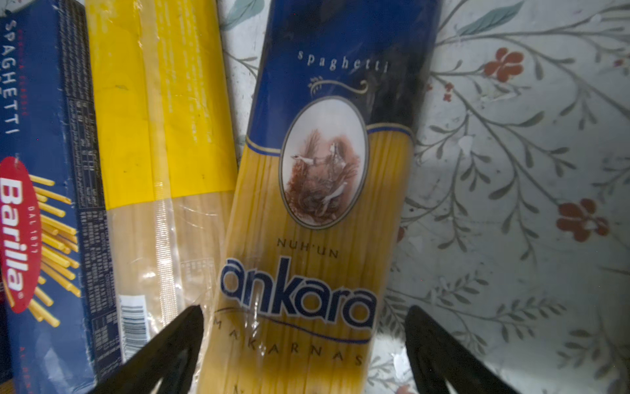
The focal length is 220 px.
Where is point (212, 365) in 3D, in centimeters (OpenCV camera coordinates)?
(-4.4, 7.8, 10.6)

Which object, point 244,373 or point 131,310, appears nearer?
point 244,373

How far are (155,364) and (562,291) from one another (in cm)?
16.6

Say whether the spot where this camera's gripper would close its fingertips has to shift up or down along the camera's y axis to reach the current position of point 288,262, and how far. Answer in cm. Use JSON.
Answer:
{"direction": "up", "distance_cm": 2.1}

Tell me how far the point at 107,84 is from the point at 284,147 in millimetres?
118

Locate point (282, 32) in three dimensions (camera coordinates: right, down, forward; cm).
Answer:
(-1.0, -7.0, 10.3)

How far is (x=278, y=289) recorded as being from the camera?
10.0 centimetres

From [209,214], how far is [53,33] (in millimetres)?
143

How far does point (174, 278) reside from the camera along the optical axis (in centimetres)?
12.0

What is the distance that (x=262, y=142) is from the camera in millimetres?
104

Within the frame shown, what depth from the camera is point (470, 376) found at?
0.202ft

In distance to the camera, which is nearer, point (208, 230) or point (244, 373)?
point (244, 373)

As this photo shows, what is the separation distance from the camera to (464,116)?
0.112 meters

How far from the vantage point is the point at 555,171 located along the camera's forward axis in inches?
4.04

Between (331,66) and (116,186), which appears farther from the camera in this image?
(116,186)

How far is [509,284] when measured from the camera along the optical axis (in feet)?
0.349

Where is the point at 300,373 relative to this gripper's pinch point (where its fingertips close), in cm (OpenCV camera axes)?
(0.0, 2.7, 0.6)

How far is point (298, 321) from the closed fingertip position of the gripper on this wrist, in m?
0.008

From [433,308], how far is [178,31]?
20.0cm

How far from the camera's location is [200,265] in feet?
0.398

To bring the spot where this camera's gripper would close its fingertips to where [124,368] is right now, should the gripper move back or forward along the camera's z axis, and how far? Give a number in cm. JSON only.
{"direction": "back", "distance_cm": 3.4}

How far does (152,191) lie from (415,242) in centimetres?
14.4

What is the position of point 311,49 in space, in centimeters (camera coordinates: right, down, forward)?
(0.4, -6.1, 10.1)

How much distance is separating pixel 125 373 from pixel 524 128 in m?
0.177

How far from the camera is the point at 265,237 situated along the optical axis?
4.05 inches
